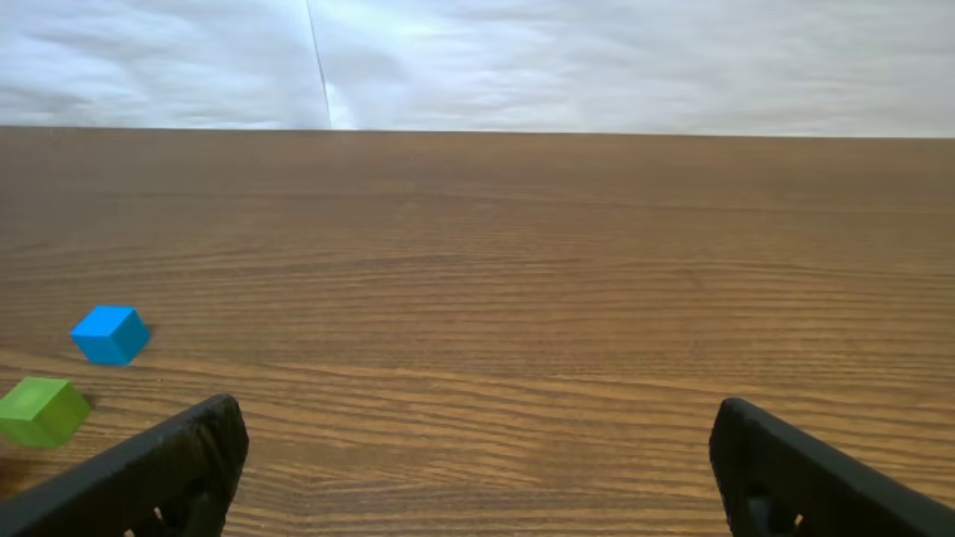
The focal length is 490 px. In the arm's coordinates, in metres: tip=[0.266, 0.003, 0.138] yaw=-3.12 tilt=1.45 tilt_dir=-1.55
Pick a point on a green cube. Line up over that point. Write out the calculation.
Green cube: at (44, 410)
Where the gripper would land: below the image
Offset right in the image ≈ -0.227 m
Offset up in the image ≈ 0.096 m
Image right, in the arm's axes = (cos(yaw), sin(yaw)) = (cos(-3.12), sin(-3.12)) = (-1.000, -0.022)
Image up, in the arm's axes = (-sin(yaw), cos(yaw)) = (0.022, -1.000)
Move = offset right × image right + offset up × image up = -0.227 × (-1.000, -0.022) + 0.096 × (0.022, -1.000) = (0.229, -0.091) m
Goal = tip + move = (0.266, 0.003) + (0.229, -0.091) = (0.495, -0.088) m
Distance to move = √(0.229² + (-0.091)²) = 0.246 m
Lined up to begin with (within 0.02 m)? 0.246 ≥ 0.02, so no
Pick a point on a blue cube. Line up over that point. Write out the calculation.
Blue cube: at (109, 336)
Where the gripper would land: below the image
Offset right in the image ≈ -0.230 m
Offset up in the image ≈ 0.152 m
Image right, in the arm's axes = (cos(yaw), sin(yaw)) = (cos(-3.12), sin(-3.12)) = (-1.000, -0.022)
Image up, in the arm's axes = (-sin(yaw), cos(yaw)) = (0.022, -1.000)
Move = offset right × image right + offset up × image up = -0.230 × (-1.000, -0.022) + 0.152 × (0.022, -1.000) = (0.233, -0.147) m
Goal = tip + move = (0.266, 0.003) + (0.233, -0.147) = (0.499, -0.144) m
Distance to move = √(0.233² + (-0.147)²) = 0.275 m
Lined up to begin with (within 0.02 m)? 0.275 ≥ 0.02, so no
